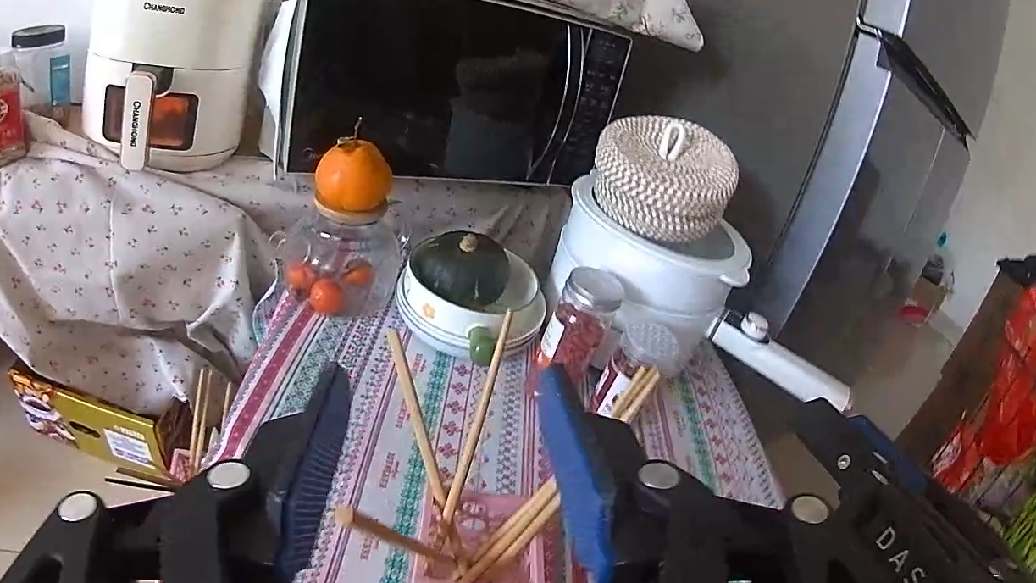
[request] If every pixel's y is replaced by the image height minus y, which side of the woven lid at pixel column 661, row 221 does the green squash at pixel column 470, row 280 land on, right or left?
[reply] Left
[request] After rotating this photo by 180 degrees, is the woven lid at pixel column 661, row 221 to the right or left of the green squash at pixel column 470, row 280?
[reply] Left
